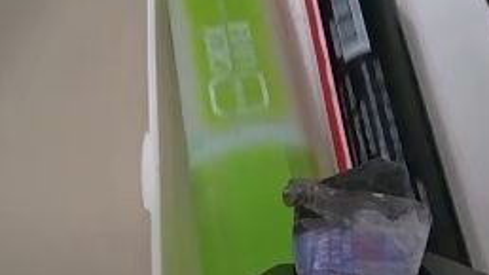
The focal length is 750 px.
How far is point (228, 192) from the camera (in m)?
0.15
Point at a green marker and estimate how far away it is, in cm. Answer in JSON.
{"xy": [247, 141], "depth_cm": 15.4}
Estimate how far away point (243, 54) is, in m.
0.17
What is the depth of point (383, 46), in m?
0.17
